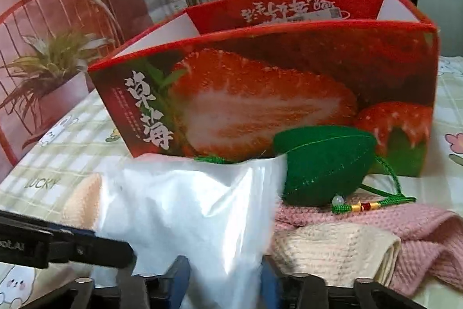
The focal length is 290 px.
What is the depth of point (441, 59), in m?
0.35
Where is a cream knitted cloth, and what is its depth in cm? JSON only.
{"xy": [339, 247], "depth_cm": 15.1}
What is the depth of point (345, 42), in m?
0.16
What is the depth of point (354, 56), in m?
0.16
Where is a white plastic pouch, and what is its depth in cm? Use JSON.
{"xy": [189, 208], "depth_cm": 15.7}
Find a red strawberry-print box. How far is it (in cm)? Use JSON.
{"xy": [275, 96], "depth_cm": 21.1}
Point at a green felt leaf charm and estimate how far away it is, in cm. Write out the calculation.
Pixel: (322, 161)
Endpoints: (323, 125), (327, 204)
Apparent span = √((327 − 323)² + (204 − 125)²) = 79 px
True span ≈ 5.2 cm
Distance = focal length × true span / apparent span = 290 × 5.2 / 79 = 19.1 cm
